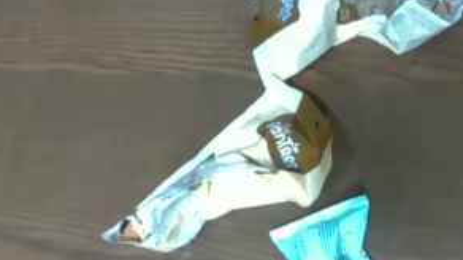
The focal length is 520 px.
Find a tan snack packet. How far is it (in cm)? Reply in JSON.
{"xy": [264, 165], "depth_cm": 43.3}
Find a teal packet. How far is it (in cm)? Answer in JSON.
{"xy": [319, 241], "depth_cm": 39.7}
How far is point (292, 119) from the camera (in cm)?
46.0
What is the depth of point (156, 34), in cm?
57.1
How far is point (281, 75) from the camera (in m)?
0.49
